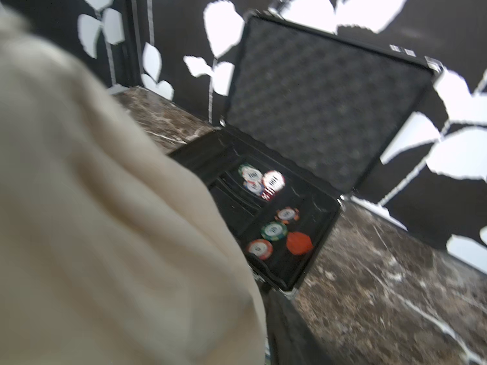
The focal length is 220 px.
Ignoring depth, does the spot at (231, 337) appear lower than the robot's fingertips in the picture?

Yes.

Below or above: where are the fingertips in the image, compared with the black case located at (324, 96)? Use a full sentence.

In the image, the fingertips are below the black case located at (324, 96).

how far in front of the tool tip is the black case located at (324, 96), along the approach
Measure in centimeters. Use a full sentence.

Counting only the direction the gripper points, the black case located at (324, 96) is ahead of the jaw tips by 31.0 cm.

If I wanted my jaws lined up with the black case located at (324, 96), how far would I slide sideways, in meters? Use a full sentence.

The lateral shift required before the jaws line up with the black case located at (324, 96) is 0.176 m right.

